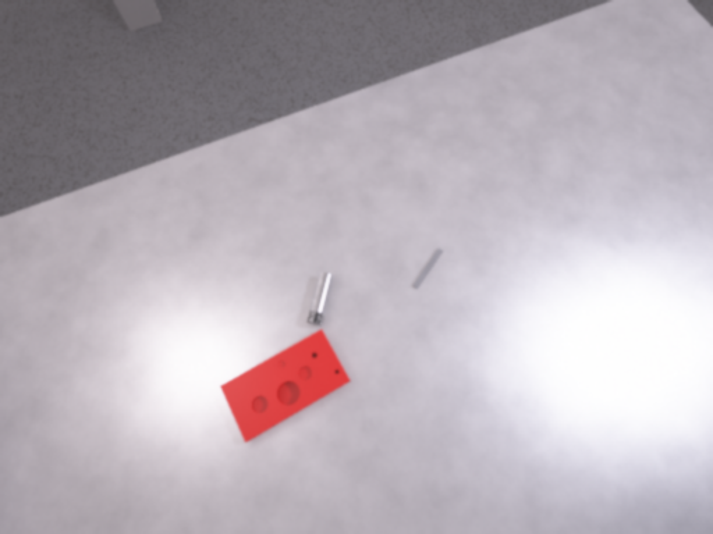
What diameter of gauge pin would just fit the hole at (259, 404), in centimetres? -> About 2.0cm
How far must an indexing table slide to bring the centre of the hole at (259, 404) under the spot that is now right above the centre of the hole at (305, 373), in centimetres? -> About 6.6cm
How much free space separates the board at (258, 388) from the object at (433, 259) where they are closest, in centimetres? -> About 13.9cm
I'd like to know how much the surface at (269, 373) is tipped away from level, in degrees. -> About 0 deg
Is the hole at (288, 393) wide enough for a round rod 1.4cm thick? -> Yes
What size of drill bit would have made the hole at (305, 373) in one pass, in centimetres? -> About 1.7cm
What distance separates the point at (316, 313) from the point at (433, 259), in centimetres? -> About 18.3cm
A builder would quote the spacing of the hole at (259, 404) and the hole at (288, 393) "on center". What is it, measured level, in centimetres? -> About 3.7cm
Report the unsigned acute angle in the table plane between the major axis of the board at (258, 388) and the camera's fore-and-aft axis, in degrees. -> About 59 deg
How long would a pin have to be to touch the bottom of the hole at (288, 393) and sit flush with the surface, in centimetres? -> About 1.3cm
